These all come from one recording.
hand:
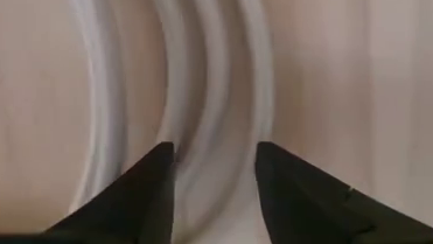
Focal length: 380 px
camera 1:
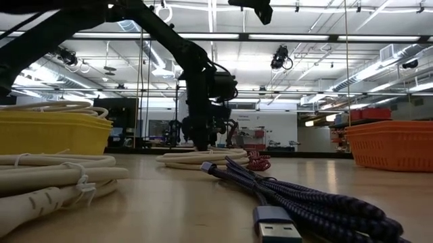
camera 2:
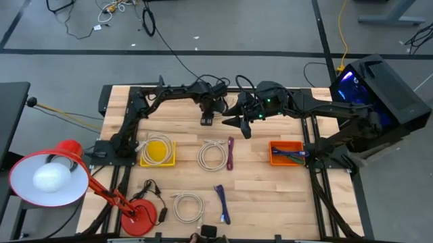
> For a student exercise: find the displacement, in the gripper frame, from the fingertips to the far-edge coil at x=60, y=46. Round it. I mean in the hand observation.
Left 5 cm, then up 3 cm, then forward 1 cm
